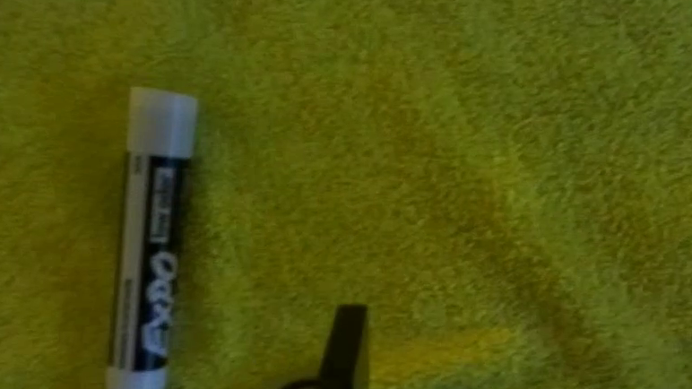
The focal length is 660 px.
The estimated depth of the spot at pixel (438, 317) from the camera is 20.3 centimeters.
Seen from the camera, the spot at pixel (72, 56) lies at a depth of 22.3 centimeters.
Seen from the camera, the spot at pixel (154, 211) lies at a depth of 20.8 centimeters.
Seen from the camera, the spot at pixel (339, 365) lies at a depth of 12.6 centimeters.
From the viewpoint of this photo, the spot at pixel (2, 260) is 23.6 centimeters away.
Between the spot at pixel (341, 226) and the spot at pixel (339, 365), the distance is 8.5 centimeters.
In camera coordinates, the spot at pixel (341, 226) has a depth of 20.8 centimeters.
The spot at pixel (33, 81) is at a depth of 22.7 centimeters.
